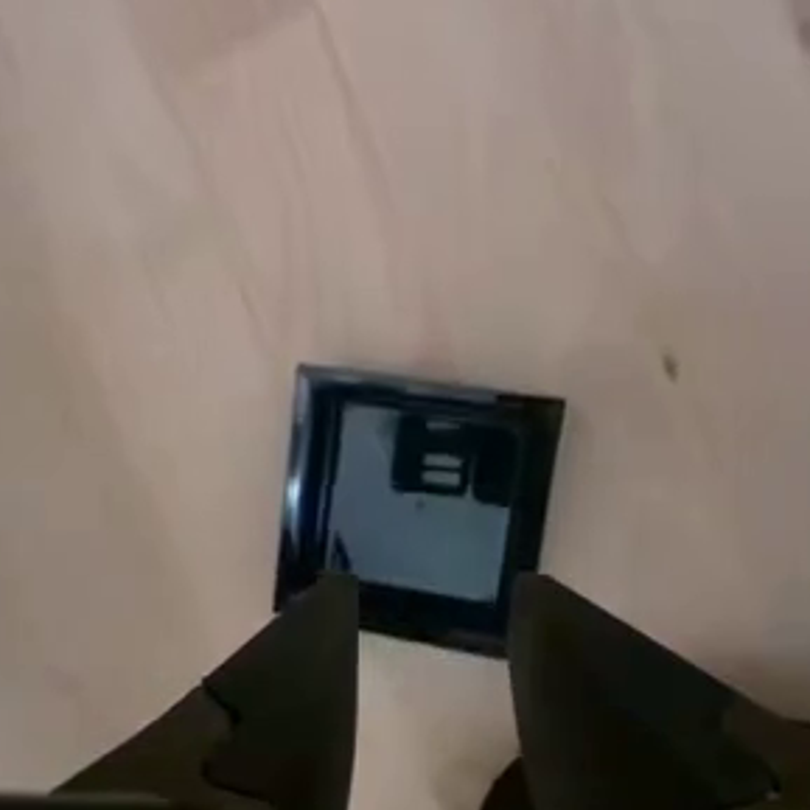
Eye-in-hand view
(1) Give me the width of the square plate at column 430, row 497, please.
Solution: ~6.3cm
